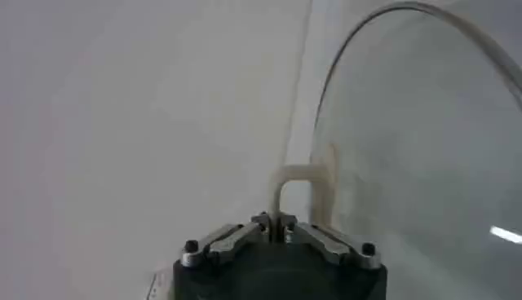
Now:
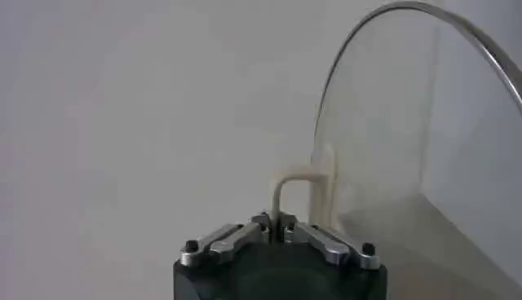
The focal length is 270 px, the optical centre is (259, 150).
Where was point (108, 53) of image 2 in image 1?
out of view
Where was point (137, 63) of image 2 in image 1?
out of view
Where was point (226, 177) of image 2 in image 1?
[32, 197]
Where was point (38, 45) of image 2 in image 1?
out of view
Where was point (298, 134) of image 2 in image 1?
[132, 159]
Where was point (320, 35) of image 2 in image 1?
[167, 52]
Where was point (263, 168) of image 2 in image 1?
[84, 193]
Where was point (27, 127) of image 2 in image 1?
out of view
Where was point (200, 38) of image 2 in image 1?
[12, 15]
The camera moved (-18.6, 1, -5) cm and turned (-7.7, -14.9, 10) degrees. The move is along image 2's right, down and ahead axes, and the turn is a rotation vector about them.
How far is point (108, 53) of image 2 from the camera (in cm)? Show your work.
Match in image 1: out of view, so can't triangulate
Depth ≈ 55.2 cm
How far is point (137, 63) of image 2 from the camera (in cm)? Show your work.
Match in image 1: out of view, so can't triangulate
Depth ≈ 55.6 cm
